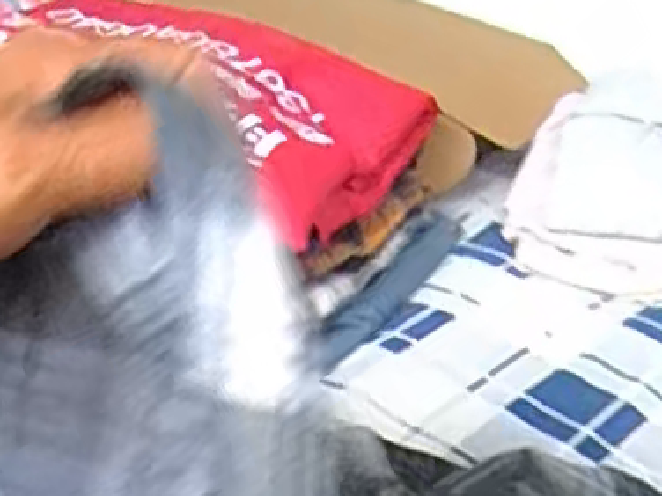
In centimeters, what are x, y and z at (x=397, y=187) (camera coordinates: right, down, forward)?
(5.0, -4.6, 80.5)

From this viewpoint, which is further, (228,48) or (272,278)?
(228,48)

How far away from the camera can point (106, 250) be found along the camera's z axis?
11.74 inches

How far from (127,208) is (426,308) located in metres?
0.505

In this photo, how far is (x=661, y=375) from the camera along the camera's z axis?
2.403 ft

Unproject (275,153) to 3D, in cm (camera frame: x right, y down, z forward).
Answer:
(-3.7, -6.2, 70.5)

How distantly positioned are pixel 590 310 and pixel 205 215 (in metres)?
0.571

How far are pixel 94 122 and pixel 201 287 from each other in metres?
0.055

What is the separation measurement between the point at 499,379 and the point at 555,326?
8.6 cm

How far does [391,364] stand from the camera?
0.704 metres

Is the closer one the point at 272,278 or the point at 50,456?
the point at 272,278

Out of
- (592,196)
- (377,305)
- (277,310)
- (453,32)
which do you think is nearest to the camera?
(277,310)

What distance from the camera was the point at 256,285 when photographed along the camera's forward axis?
26.5 centimetres

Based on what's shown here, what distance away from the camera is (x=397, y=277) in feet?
2.606

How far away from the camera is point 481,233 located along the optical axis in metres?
0.899

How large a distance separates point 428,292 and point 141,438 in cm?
50.3

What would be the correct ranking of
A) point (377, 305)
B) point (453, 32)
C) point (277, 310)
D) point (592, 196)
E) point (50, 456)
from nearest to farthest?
point (277, 310) < point (50, 456) < point (377, 305) < point (592, 196) < point (453, 32)

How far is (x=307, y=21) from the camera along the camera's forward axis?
1175 mm

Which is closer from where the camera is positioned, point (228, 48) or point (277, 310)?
point (277, 310)

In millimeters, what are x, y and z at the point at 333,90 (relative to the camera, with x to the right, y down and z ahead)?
(2, -125, 846)

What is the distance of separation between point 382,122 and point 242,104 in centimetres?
11.6

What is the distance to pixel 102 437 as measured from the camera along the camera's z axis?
0.313 metres

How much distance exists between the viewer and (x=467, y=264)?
2.728 ft
